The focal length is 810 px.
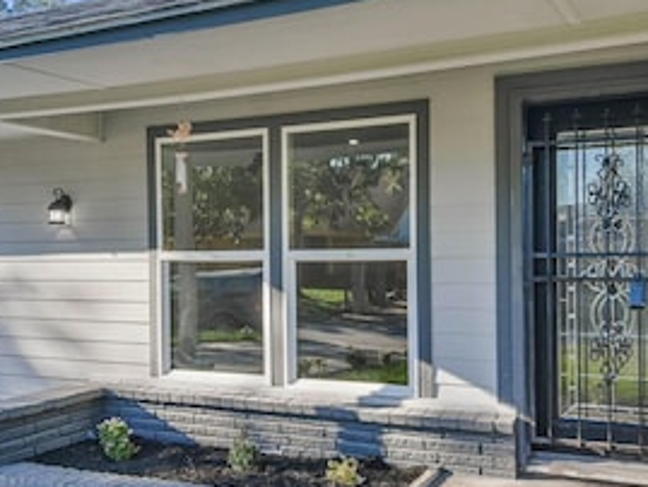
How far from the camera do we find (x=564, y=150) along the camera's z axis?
5069mm

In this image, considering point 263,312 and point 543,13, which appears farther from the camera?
point 263,312

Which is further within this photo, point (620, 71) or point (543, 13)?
point (620, 71)

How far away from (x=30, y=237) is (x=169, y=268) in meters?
1.42

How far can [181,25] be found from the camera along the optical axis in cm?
375

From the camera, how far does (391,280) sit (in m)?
5.31

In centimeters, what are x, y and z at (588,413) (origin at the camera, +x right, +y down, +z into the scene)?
(160, 104, 500)

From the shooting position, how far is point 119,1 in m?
4.88

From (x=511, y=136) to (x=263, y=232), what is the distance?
5.91ft

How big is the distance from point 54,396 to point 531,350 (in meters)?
3.32

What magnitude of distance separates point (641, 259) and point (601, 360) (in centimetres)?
65

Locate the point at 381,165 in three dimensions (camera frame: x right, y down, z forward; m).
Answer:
(0.37, -0.51, 5.36)

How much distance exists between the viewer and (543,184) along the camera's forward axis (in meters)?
5.08

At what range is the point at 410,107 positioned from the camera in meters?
5.22

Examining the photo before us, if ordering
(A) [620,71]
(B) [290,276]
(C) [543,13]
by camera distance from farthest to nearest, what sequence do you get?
(B) [290,276]
(A) [620,71]
(C) [543,13]

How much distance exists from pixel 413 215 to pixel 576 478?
184cm

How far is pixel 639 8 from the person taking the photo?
3736 millimetres

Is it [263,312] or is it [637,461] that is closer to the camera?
[637,461]

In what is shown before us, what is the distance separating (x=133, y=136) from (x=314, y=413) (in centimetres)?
254

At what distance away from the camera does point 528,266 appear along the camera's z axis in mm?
5015

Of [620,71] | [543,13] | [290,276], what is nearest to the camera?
[543,13]

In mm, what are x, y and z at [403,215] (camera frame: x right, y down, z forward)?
(503, -174, 5285)

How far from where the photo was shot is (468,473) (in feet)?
16.0
